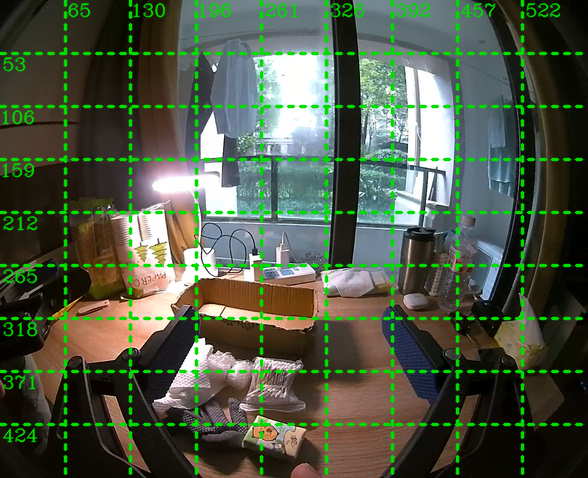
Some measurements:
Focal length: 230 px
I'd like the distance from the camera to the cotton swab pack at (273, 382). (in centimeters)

26.6

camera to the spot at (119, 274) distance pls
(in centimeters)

46.5

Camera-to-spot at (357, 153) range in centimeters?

60.3

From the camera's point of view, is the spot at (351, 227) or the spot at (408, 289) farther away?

spot at (351, 227)

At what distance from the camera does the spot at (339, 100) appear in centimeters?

56.4

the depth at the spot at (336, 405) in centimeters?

25.2

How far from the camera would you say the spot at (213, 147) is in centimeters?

68.2

